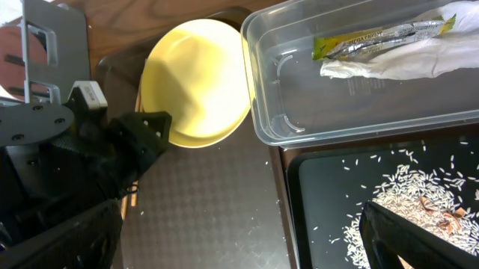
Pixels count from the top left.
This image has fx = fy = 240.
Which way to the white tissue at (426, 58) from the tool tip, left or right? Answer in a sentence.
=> To line up with the white tissue at (426, 58), the gripper must shift right.
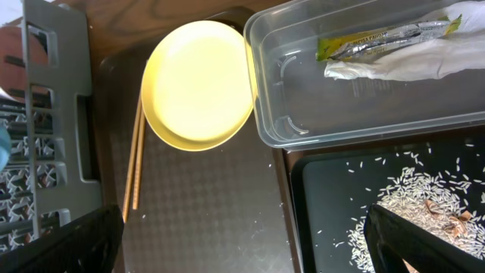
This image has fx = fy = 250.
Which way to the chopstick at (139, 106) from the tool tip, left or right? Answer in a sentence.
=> To line up with the chopstick at (139, 106), the gripper must shift left.
